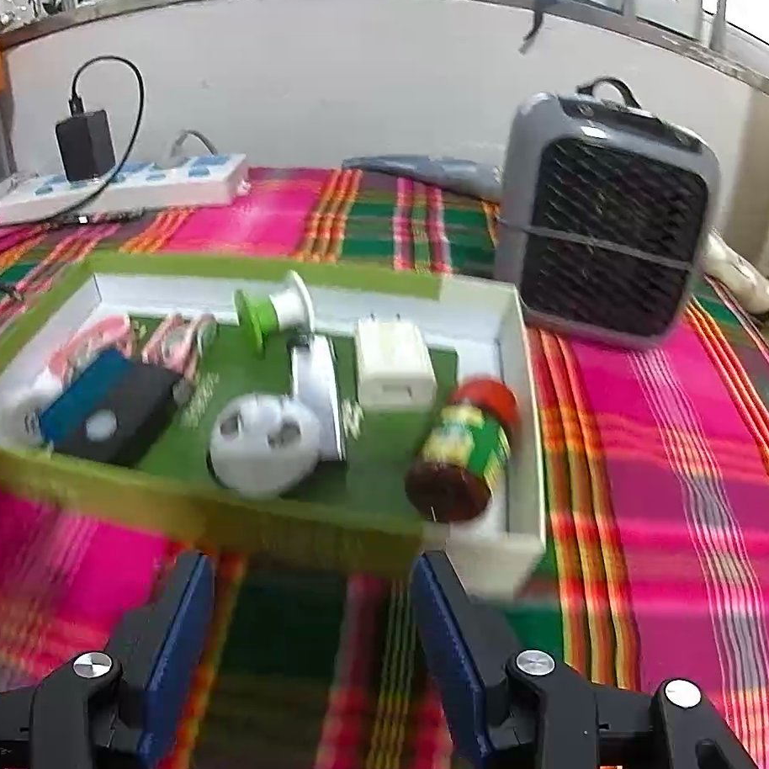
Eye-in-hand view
If this photo were printed on thin paper and viewed from the front, which side would the grey fan heater be on, left or right?
right
If the image is rotated 180 degrees, which side of the white charger does the grey fan heater end up on: left or right?
left
Shooting from very close at one fixed distance, which of the grey fan heater or the white charger would need more photos stitched together to cover all of it?
the grey fan heater
Should the robot plan a narrower path for the grey fan heater than for the white charger?
no
